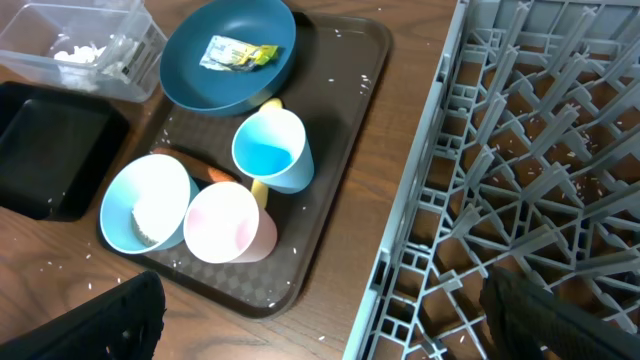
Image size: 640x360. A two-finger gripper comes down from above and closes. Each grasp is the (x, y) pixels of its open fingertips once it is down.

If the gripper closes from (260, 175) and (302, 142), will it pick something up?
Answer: No

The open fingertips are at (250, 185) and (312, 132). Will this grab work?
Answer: Yes

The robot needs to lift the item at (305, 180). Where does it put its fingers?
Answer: [[249, 184], [313, 133]]

